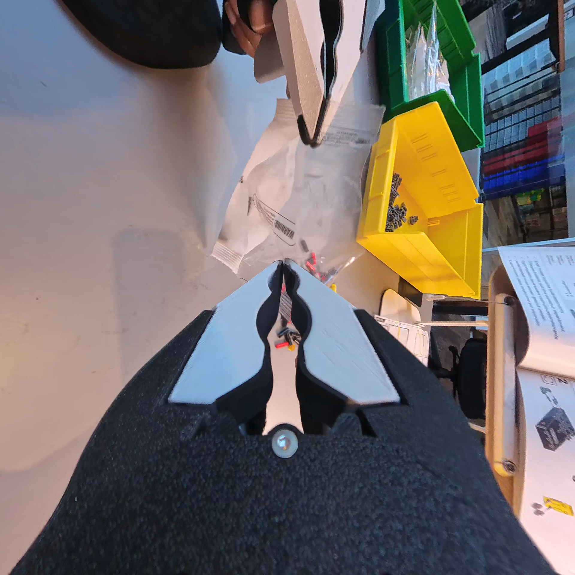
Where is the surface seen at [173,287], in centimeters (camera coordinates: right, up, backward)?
(-9.6, 0.0, -20.2)

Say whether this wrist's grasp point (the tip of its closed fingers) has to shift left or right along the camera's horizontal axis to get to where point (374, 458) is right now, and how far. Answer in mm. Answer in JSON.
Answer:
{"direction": "right", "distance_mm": 18}

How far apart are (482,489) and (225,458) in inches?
2.05

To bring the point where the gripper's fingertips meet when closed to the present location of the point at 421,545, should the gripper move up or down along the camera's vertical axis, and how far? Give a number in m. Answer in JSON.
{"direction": "down", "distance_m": 0.056}

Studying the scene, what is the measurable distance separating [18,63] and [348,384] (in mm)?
259

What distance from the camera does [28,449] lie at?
0.145 meters

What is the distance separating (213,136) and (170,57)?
0.060 meters

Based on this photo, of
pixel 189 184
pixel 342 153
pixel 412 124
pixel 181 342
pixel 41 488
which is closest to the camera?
pixel 181 342

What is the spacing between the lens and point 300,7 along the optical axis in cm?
12.2

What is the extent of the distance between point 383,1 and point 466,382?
1962 millimetres

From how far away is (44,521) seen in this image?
0.148 m

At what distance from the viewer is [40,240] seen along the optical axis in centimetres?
15.2

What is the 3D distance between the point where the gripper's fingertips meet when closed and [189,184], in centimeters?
13.1

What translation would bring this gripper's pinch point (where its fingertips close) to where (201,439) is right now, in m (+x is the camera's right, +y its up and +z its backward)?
(-0.019, -0.047, 0.100)

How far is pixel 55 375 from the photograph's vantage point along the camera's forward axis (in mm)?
154

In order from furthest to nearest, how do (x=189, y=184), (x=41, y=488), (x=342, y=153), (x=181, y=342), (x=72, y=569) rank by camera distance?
(x=342, y=153) > (x=189, y=184) > (x=41, y=488) > (x=181, y=342) > (x=72, y=569)

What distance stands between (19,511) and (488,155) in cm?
582.3

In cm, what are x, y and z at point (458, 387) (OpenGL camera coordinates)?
(120.0, -69.7, -168.8)

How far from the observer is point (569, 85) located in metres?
3.486

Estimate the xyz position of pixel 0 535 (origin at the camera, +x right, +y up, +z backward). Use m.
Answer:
(-0.162, -0.140, -0.136)

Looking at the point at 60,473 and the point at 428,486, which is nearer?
the point at 428,486

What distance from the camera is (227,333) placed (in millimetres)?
84

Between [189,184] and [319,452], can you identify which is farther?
[189,184]

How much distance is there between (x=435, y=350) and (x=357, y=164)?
2.192 m

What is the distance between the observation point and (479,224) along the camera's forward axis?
50.0 cm

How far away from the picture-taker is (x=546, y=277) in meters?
0.301
